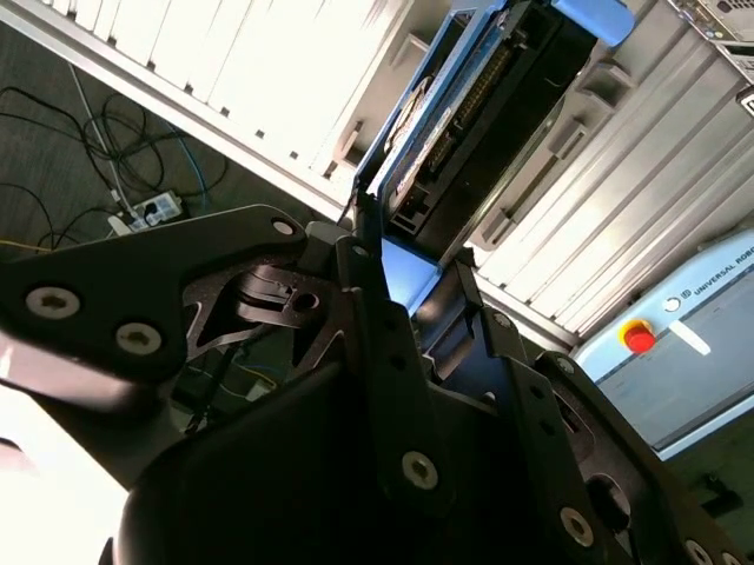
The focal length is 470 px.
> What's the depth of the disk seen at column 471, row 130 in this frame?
13.2 centimeters
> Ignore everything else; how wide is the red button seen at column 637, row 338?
3.4 centimeters
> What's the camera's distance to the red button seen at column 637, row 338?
51.4 centimeters
